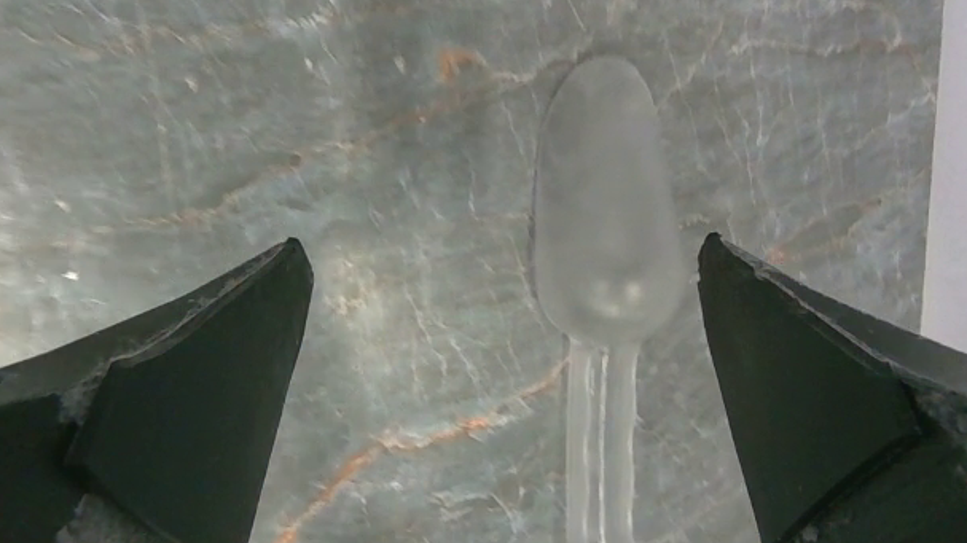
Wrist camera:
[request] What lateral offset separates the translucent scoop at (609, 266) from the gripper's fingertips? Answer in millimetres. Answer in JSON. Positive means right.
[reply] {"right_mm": 45}
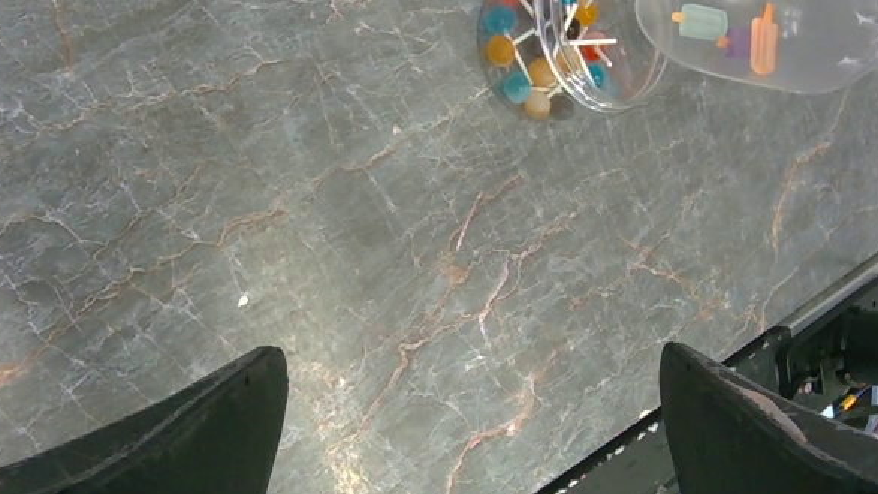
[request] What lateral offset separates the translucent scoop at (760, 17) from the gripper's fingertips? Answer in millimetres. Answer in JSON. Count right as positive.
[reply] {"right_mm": 136}
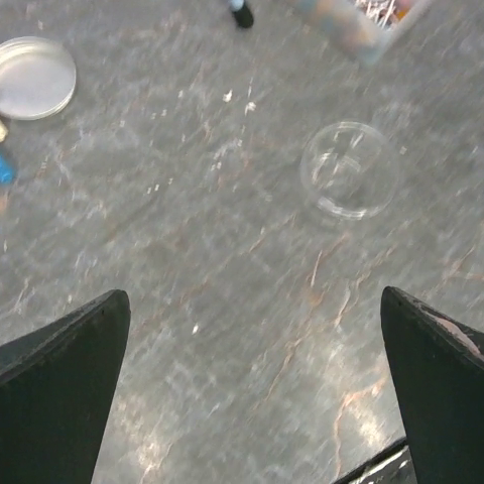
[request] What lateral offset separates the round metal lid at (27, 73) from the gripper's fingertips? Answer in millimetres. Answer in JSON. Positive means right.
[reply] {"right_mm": -213}
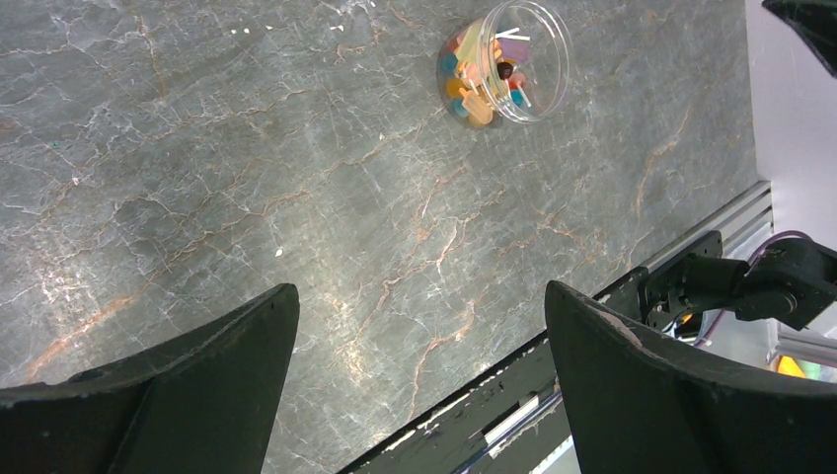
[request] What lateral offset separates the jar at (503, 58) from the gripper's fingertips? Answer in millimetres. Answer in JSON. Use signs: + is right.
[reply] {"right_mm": 67}
